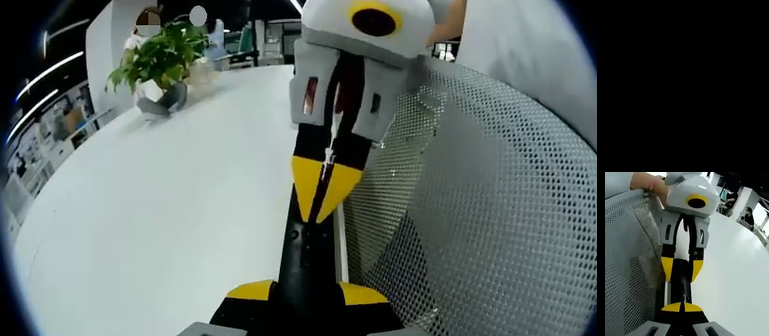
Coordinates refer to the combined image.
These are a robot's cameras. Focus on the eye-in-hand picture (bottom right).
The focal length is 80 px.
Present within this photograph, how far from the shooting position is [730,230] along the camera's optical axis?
0.442 m

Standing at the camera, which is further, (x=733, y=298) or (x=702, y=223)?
(x=733, y=298)

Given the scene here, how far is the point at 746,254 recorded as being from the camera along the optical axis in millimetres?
321

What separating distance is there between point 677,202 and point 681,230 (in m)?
0.191

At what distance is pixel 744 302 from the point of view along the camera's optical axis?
0.516 ft

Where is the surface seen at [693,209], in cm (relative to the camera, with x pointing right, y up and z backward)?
(1.0, 6.4, -10.2)

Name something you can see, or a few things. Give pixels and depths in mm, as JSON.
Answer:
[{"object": "remote", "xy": [680, 289], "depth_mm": 126}, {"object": "white round table", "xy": [737, 287], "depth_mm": 183}]

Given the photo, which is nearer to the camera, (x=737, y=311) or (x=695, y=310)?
(x=695, y=310)

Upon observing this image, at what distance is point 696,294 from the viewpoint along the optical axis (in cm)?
14.9

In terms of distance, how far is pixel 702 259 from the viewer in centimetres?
14.1

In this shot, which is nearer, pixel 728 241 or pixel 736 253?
pixel 736 253

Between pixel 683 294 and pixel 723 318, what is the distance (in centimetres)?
11.6

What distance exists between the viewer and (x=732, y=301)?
153mm

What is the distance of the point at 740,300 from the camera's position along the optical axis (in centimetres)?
15.9

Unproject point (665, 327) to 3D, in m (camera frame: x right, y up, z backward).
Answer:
(-0.015, -0.056, -0.041)

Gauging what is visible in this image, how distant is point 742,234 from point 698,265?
22.29 inches

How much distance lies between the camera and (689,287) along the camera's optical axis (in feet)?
0.447

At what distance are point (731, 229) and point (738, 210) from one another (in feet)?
11.422
